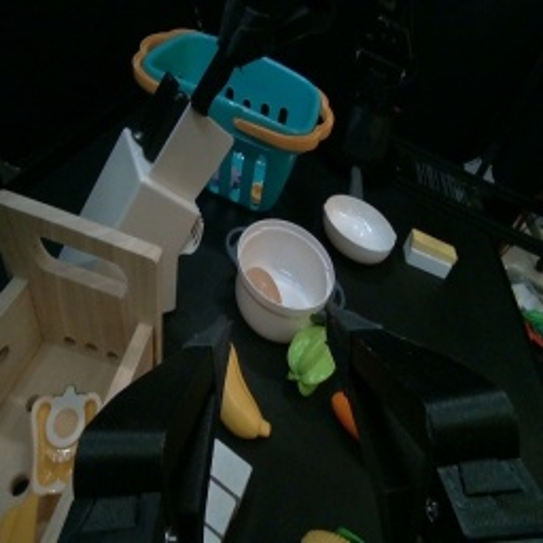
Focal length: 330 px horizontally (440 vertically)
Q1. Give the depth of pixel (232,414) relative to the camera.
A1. Its depth is about 0.302 metres.

